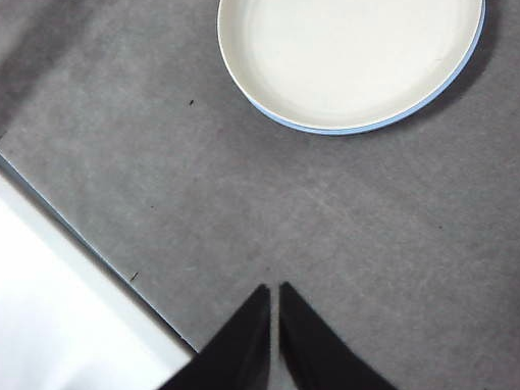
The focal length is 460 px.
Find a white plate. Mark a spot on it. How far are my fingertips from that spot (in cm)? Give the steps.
Where the fingertips would meet: pixel (275, 299), depth ≈ 12.3 cm
White plate: pixel (342, 37), depth ≈ 37.7 cm
Ahead = object depth - fingertip depth = 37.7 - 12.3 = 25.4 cm
Right of the fingertips ≈ 5.6 cm
Down from the fingertips ≈ -15.3 cm
Total distance = sqrt(ahead^2 + right^2 + down^2) = sqrt(25.4^2 + 5.6^2 + (-15.3)^2) = 30.2 cm
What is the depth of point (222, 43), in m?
0.385
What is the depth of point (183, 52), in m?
0.430
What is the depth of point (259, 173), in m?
0.371
